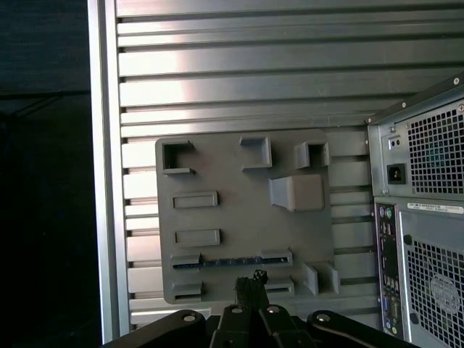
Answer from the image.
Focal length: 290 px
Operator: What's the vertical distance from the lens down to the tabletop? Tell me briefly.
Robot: The camera is at 14.6 in.
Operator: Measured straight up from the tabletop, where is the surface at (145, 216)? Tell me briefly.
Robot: It's 0.0 in up.
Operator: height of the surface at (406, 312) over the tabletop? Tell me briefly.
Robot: It's 2.3 in up.
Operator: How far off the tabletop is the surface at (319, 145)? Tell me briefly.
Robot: It's 1.5 in up.
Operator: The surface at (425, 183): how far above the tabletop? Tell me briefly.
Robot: Its height is 3.3 in.
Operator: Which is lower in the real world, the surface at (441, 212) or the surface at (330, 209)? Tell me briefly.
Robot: The surface at (330, 209) is lower.
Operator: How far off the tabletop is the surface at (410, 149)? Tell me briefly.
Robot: It's 2.6 in up.
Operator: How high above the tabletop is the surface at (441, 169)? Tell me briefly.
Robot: It's 4.3 in up.
